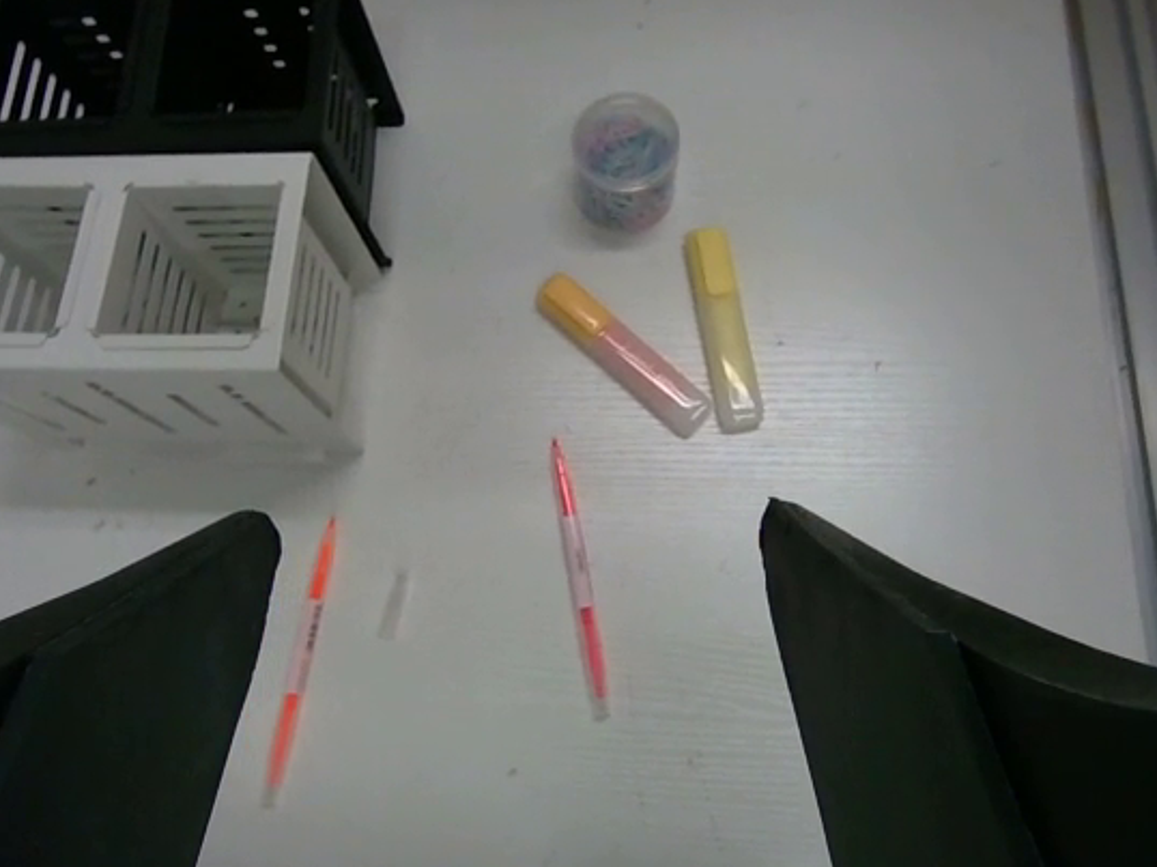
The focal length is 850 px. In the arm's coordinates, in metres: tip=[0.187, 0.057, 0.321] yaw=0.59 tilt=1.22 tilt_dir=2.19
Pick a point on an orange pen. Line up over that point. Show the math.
Orange pen: pixel (295, 687)
Going straight down, the gripper lands at: (585, 652)
Gap right in the image: about -0.150 m
Gap up in the image: about -0.016 m
Image right, in the arm's axes = (cos(yaw), sin(yaw)) = (cos(0.59), sin(0.59)) = (0.831, 0.556)
Image up, in the arm's axes = (-sin(yaw), cos(yaw)) = (-0.556, 0.831)
Move = gap right * image right + gap up * image up = -0.150 * (0.831, 0.556) + (-0.016) * (-0.556, 0.831) = (-0.116, -0.097) m
Target = tip + move = (0.187, 0.057) + (-0.116, -0.097) = (0.071, -0.040) m
Distance to move = sqrt((-0.116)^2 + (-0.097)^2) = 0.151 m
Already lined up (within 0.02 m)? 0.151 >= 0.02, so no
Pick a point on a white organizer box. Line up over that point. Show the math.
White organizer box: pixel (91, 300)
Going straight down, the gripper lands at: (585, 652)
Gap right in the image: about -0.206 m
Gap up in the image: about 0.140 m
Image right, in the arm's axes = (cos(yaw), sin(yaw)) = (cos(0.59), sin(0.59)) = (0.831, 0.556)
Image up, in the arm's axes = (-sin(yaw), cos(yaw)) = (-0.556, 0.831)
Move = gap right * image right + gap up * image up = -0.206 * (0.831, 0.556) + 0.140 * (-0.556, 0.831) = (-0.249, 0.002) m
Target = tip + move = (0.187, 0.057) + (-0.249, 0.002) = (-0.062, 0.059) m
Distance to move = sqrt((-0.249)^2 + 0.002^2) = 0.249 m
Already lined up (within 0.02 m)? 0.249 >= 0.02, so no
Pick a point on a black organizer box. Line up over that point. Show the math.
Black organizer box: pixel (209, 59)
Going straight down, the gripper lands at: (585, 652)
Gap right in the image: about -0.189 m
Gap up in the image: about 0.299 m
Image right, in the arm's axes = (cos(yaw), sin(yaw)) = (cos(0.59), sin(0.59)) = (0.831, 0.556)
Image up, in the arm's axes = (-sin(yaw), cos(yaw)) = (-0.556, 0.831)
Move = gap right * image right + gap up * image up = -0.189 * (0.831, 0.556) + 0.299 * (-0.556, 0.831) = (-0.323, 0.143) m
Target = tip + move = (0.187, 0.057) + (-0.323, 0.143) = (-0.136, 0.200) m
Distance to move = sqrt((-0.323)^2 + 0.143^2) = 0.353 m
Already lined up (within 0.02 m)? 0.353 >= 0.02, so no
